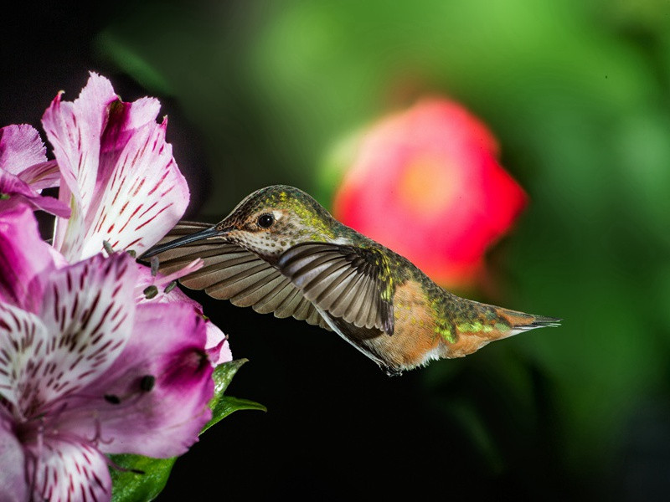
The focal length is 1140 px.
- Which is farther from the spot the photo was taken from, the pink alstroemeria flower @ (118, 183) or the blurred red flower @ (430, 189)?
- The blurred red flower.
